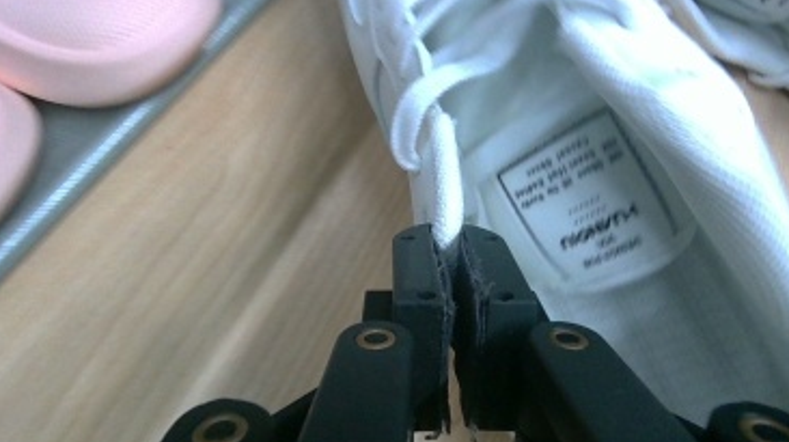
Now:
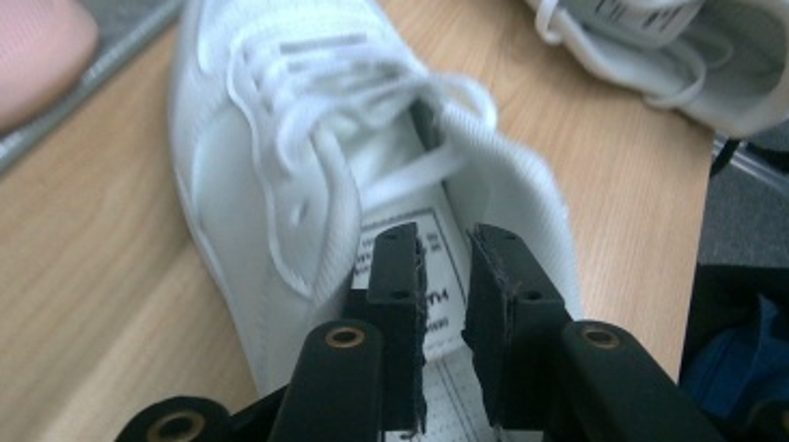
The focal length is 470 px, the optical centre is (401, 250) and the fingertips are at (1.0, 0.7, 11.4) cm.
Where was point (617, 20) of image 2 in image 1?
out of view
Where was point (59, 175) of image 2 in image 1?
[186, 142]
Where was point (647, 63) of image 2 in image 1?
[756, 39]
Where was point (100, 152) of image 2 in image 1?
[220, 121]
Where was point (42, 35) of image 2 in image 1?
[181, 3]
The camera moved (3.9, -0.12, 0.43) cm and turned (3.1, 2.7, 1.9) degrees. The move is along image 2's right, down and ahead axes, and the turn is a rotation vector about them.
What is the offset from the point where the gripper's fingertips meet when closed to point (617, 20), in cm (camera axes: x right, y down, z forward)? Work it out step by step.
In image 1: out of view, so can't triangulate
Depth ≈ 25.1 cm
Right of the camera ≈ 11.7 cm
Down from the camera ≈ -12.4 cm
From the fingertips = (right, down, depth) − fingertips = (11.7, -12.4, 25.1) − (1.0, 0.7, 11.4) = (10.7, -13.1, 13.7) cm
Between the fingers? no
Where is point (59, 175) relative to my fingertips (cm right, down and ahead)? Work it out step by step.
In image 1: (186, 142)
Lens distortion: small
With the camera's turn undone = (186, 142) rotated by (-3.1, -2.7, -1.9) degrees = (158, 174)
Disparity in x = 158 − 59 = 99 px
Pixels from centre = 158 − 401 = -243 px
Depth = (focal length × move right − pixels from centre × move ahead) / disparity = (470 × 3.9 − (-243) × 0.43) / 99 = (1833 − (-104.49)) / 99 = 1937.49 / 99 = 19.6 cm
Right of the camera ≈ -14.5 cm
Down from the camera ≈ -3.2 cm
From the fingertips = (right, down, depth) − fingertips = (-14.5, -3.2, 19.6) − (1.0, 0.7, 11.4) = (-15.5, -3.9, 8.2) cm
Between the fingers? no
